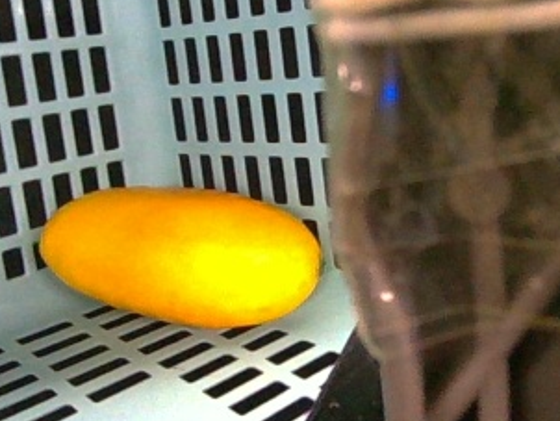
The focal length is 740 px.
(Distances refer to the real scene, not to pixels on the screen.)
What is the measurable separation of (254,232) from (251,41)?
8.0 cm

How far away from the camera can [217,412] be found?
10.22 inches

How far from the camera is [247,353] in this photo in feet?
0.934

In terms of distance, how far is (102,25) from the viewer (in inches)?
13.22

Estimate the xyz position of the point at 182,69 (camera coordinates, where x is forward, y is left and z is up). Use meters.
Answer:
(0.341, 0.044, 0.065)

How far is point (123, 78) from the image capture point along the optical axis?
34.4cm

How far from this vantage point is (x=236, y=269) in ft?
0.952

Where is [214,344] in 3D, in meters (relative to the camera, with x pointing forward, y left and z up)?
(0.293, 0.025, -0.051)

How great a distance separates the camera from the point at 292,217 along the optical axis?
12.21 inches

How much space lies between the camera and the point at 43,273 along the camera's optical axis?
0.340 meters

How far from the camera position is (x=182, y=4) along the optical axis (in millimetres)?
331

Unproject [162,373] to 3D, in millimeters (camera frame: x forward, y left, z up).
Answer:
(283, 43, -59)

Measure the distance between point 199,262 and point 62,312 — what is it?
0.089m

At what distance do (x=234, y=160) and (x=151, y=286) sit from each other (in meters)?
0.072

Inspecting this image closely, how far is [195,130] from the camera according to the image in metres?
0.346

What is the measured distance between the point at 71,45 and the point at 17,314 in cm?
11.9

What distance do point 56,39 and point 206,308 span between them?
13.7cm

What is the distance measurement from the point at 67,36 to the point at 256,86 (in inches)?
3.49
